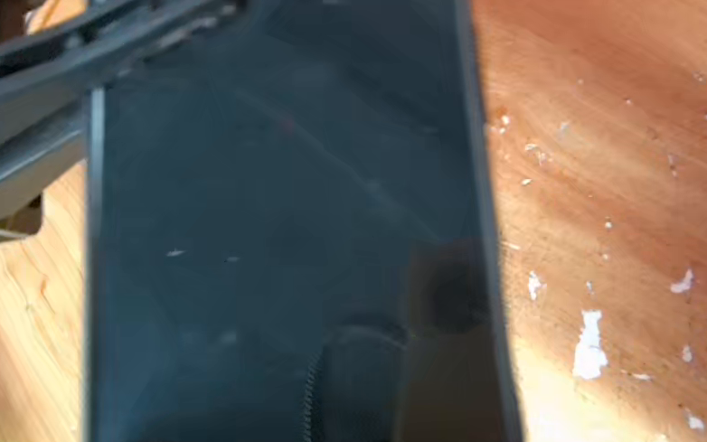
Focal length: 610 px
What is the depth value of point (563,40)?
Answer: 21.7 cm from the camera.
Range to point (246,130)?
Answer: Estimated at 10.8 cm.
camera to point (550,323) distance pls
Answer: The depth is 20.2 cm.
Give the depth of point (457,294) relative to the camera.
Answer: 9.7 cm.
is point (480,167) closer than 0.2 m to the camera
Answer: Yes
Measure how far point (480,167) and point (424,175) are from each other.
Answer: Best guess: 0.9 cm.
